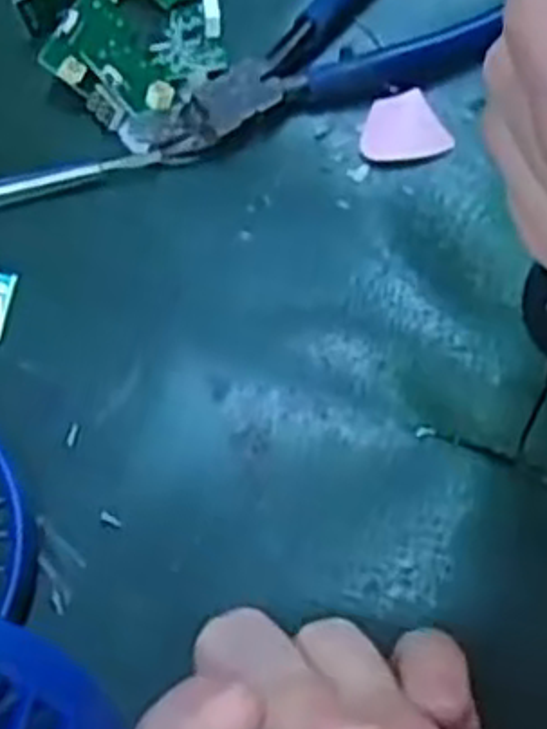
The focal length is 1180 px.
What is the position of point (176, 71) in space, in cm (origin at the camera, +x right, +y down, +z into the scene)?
(-3.0, -9.0, 35.4)

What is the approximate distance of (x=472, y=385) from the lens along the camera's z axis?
319mm

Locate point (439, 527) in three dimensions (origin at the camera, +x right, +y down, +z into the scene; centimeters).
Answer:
(4.2, 4.1, 30.9)

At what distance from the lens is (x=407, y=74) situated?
1.156 feet

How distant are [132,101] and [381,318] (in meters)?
0.10

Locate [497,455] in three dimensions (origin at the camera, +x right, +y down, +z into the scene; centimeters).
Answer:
(5.9, 2.4, 31.8)

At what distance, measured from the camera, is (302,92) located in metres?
0.35

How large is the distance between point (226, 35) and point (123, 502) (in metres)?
0.14

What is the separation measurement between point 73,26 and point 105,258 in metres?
0.07

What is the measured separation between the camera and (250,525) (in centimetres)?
31.7

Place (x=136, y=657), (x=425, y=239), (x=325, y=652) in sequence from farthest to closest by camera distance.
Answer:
(x=425, y=239) → (x=136, y=657) → (x=325, y=652)

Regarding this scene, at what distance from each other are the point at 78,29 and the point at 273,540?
0.531 ft

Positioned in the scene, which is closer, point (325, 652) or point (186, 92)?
point (325, 652)

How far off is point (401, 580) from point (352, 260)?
0.289ft

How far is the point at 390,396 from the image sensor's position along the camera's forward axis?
0.32 m

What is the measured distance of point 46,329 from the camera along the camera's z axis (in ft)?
1.11

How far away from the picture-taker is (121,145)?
35.3 centimetres

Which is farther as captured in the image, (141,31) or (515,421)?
(141,31)

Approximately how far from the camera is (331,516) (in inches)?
12.43

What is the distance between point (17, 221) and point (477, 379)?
0.457 ft

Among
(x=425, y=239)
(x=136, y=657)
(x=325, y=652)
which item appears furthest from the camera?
(x=425, y=239)

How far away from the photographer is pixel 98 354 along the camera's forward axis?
335 millimetres

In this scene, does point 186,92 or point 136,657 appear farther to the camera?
point 186,92
